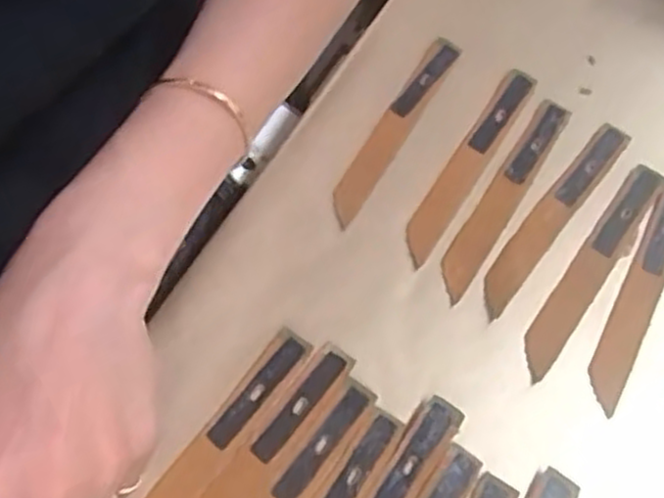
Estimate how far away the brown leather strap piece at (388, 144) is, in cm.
40.6
